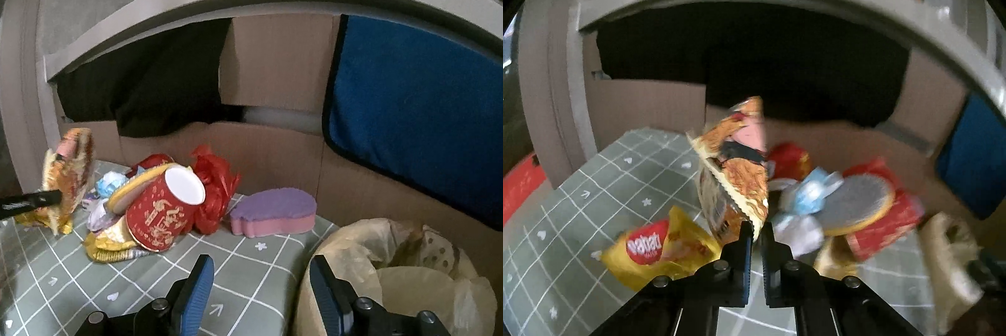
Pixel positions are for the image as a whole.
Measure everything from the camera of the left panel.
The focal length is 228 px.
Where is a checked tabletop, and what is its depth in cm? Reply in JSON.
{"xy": [248, 283], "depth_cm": 21.4}
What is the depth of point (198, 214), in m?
0.245
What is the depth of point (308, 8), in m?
0.191
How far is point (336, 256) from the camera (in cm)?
21.7
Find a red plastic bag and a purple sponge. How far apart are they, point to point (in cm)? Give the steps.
Red plastic bag: pixel (214, 190), depth ≈ 25.4 cm
Purple sponge: pixel (277, 210), depth ≈ 27.1 cm
Difference in the image plane ≈ 7.6 cm
Depth difference = 27.1 - 25.4 = 1.7 cm
Total distance = √(difference in the image plane² + depth difference²) = √(7.6² + 1.7²) = 7.8 cm
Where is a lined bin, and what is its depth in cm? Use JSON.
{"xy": [406, 283], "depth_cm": 17.4}
